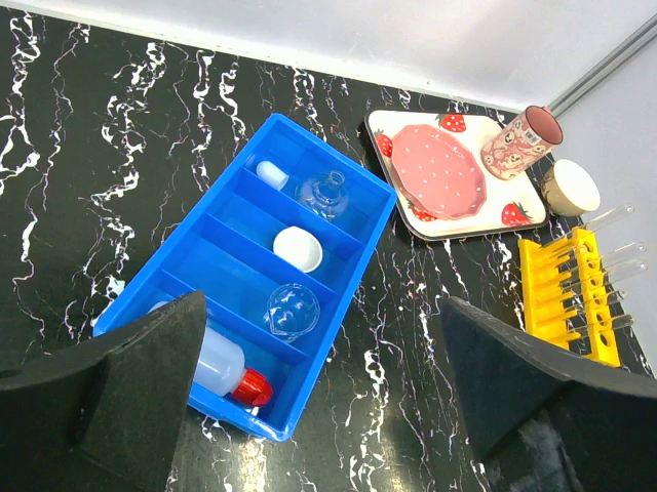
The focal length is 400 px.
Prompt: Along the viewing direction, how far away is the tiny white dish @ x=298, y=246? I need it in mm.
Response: approximately 517mm

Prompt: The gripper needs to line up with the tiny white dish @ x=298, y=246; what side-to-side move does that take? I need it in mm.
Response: 41mm to the left

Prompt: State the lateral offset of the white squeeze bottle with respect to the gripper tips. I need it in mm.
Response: 104mm to the left

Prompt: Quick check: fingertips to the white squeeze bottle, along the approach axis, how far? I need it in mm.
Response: approximately 78mm

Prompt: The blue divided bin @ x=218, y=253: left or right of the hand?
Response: left

